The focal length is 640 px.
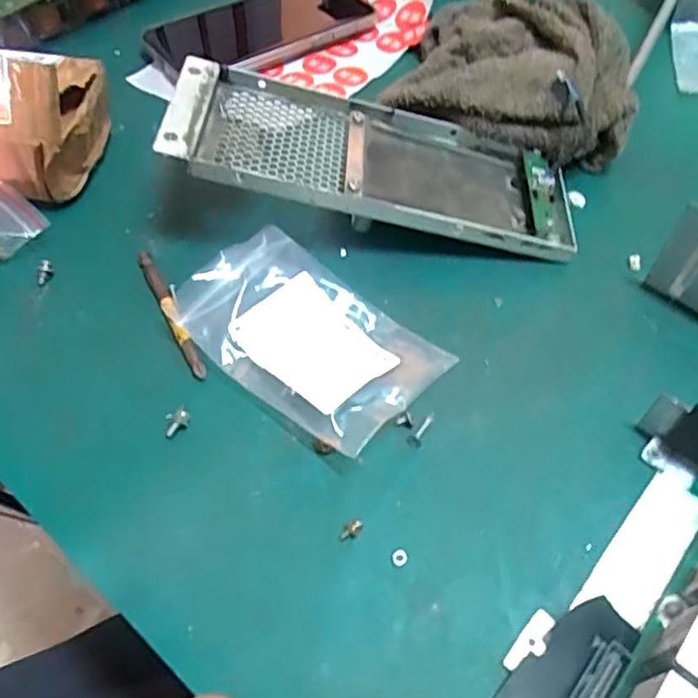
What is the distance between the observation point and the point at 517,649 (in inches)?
9.09

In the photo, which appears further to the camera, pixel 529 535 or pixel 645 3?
pixel 645 3

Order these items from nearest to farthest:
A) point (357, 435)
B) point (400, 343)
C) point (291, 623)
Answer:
point (291, 623) < point (357, 435) < point (400, 343)

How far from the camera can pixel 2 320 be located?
0.317m

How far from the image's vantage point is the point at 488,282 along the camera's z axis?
337mm

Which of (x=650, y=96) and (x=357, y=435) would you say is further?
(x=650, y=96)

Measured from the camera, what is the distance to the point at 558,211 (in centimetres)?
35.3

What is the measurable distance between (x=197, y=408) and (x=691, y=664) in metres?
0.206

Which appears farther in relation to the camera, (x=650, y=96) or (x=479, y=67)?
(x=650, y=96)

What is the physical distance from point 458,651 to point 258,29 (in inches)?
19.89

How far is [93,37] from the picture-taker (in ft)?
1.569

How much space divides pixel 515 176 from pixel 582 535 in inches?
8.36

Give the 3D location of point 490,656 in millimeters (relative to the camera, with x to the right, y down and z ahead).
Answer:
(51, 111, 231)

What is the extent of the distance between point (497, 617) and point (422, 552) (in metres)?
0.036

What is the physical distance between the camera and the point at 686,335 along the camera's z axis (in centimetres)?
32.7

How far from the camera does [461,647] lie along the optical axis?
23.3 cm

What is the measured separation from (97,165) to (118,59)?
0.127m

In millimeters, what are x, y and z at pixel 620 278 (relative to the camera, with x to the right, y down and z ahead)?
(148, -39, 349)

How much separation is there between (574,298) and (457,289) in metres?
0.064

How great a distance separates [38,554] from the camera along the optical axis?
103.8cm

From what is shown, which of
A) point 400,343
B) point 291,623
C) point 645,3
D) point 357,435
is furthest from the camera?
point 645,3

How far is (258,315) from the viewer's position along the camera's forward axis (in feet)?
0.997

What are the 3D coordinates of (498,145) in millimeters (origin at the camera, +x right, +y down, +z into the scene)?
(89, -121, 380)
